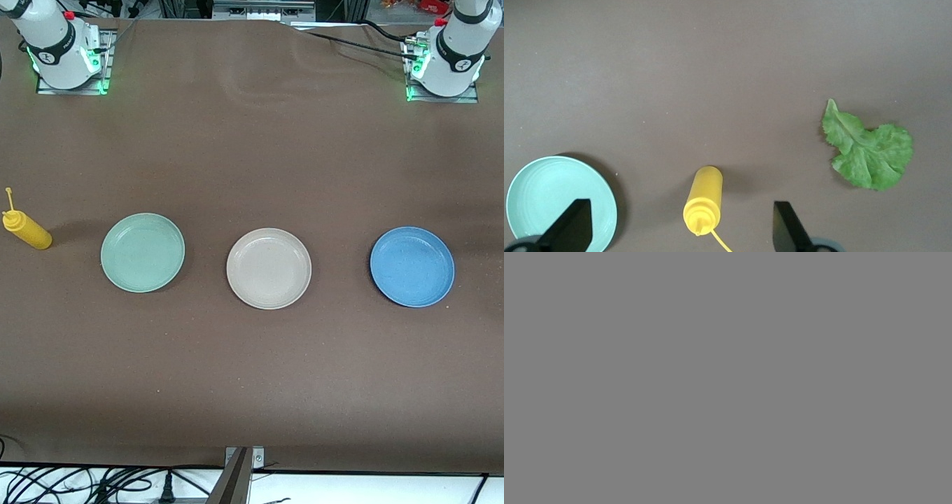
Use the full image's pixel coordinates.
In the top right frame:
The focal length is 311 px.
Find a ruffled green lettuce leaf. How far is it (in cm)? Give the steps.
Position in the image: (868, 150)
Edge pixels: (824, 134), (904, 167)
Size in the image = sqrt((904 - 824)^2 + (167 - 134)^2) = 87 px
True size: about 13.9 cm
Distance = focal length * true size / size in the image = 311 * 13.9 / 87 = 49.7 cm
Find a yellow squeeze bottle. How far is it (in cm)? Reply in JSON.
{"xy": [703, 200], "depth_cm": 39.3}
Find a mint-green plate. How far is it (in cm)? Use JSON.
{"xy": [551, 202], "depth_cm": 55.0}
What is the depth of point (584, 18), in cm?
51.9
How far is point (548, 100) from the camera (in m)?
0.539
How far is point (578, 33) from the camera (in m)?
0.522
